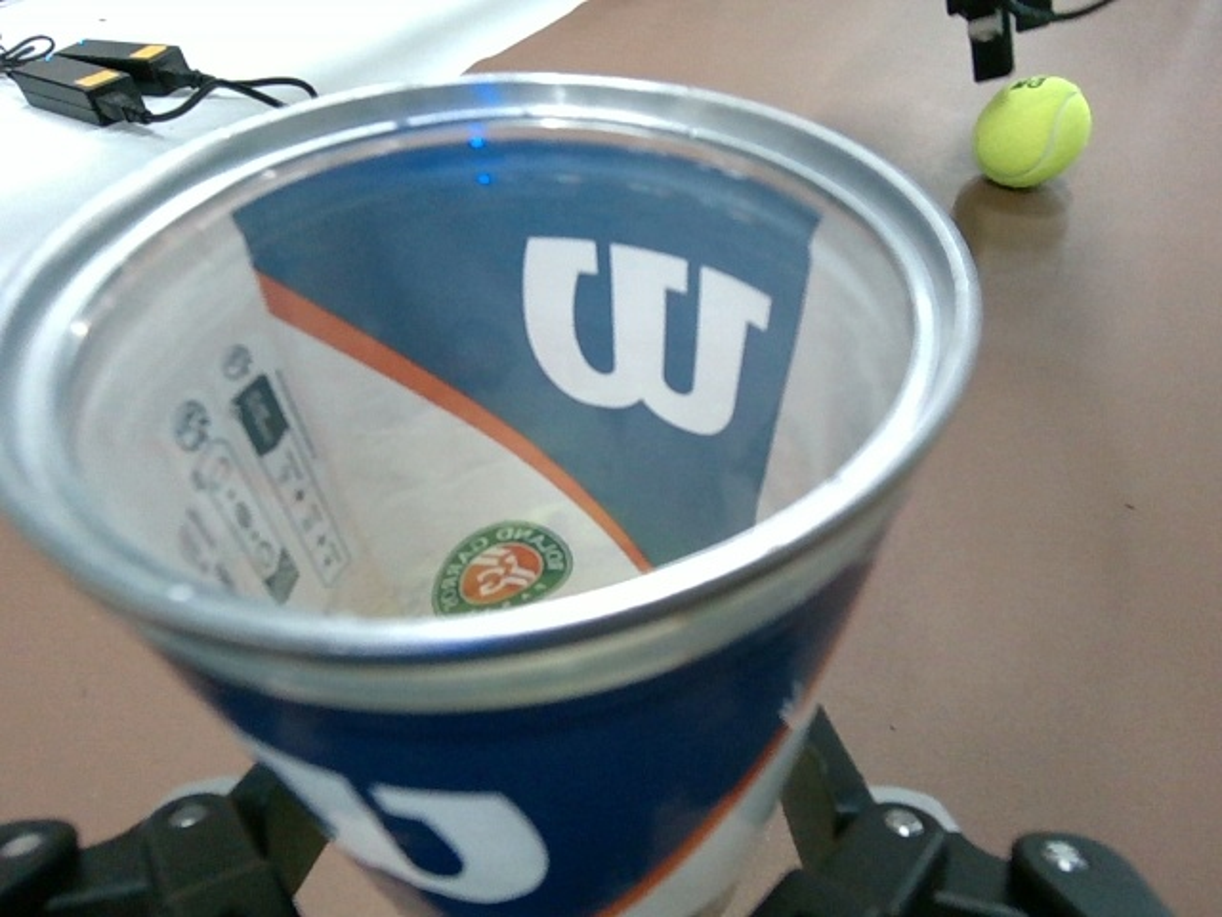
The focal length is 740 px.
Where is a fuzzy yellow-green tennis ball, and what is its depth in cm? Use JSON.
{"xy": [1033, 128], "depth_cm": 46.7}
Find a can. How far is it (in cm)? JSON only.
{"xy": [485, 419], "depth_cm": 17.3}
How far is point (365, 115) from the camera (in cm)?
13.4
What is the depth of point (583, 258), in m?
0.150
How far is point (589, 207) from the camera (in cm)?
14.4
